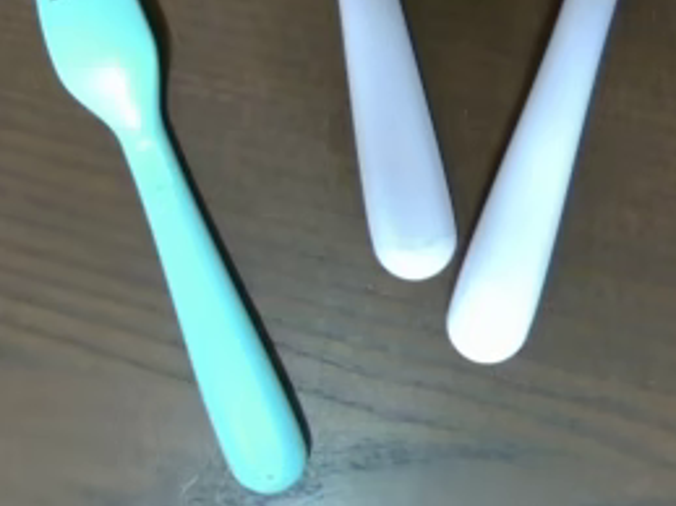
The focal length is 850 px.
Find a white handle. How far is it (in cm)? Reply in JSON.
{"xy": [403, 181], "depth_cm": 21.6}
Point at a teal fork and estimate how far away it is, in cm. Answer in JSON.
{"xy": [97, 32], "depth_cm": 20.7}
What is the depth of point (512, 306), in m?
0.225
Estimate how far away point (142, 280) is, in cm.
22.9
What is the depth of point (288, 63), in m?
0.219
